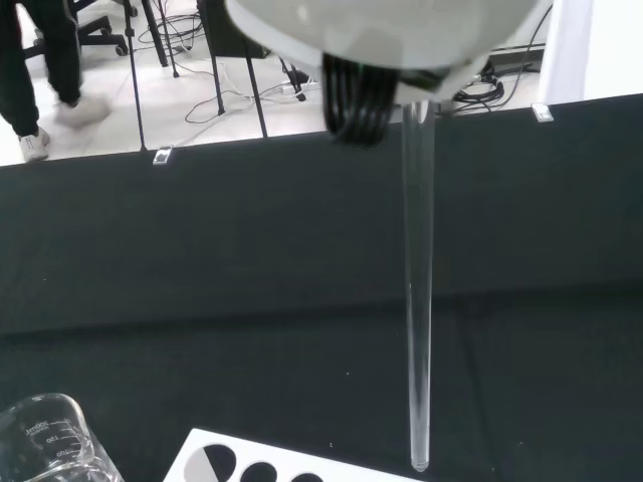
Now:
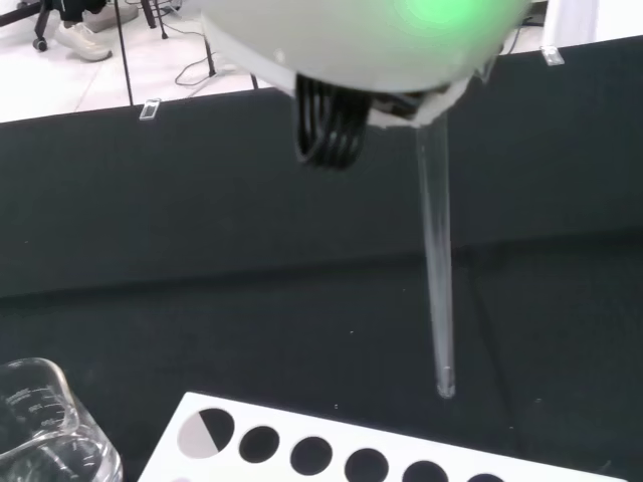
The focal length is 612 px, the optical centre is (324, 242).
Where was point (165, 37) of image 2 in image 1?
[176, 76]
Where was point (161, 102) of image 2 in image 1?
[173, 148]
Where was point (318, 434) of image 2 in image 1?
[313, 471]
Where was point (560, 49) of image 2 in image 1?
[549, 107]
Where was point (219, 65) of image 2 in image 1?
[228, 104]
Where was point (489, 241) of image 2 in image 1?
[478, 290]
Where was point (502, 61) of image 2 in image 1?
[495, 117]
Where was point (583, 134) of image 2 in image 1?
[569, 189]
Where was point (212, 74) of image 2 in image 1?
[221, 113]
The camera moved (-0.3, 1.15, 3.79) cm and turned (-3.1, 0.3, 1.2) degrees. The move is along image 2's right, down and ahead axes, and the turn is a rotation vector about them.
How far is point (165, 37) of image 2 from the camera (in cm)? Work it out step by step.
In image 1: (176, 76)
Lens distortion: small
Corrected for the turn = (176, 76) rotated by (3.1, -0.3, -1.2) degrees = (166, 43)
Parallax in y = 43 - 37 = 6 px, too small to triangulate
Estimated depth: about 283.9 cm
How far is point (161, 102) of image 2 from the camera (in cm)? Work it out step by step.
In image 1: (173, 148)
Lens distortion: small
Corrected for the turn = (173, 148) rotated by (3.1, -0.3, -1.2) degrees = (166, 117)
Parallax in y = 117 - 102 = 15 px
Pixels from centre = 117 - 242 = -125 px
Depth = (focal length * move down - pixels from centre * move ahead) / parallax = (612 * 1.15 - (-125) * 3.79) / 15 = (703.8 - (-473.75)) / 15 = 1177.55 / 15 = 78.5 cm
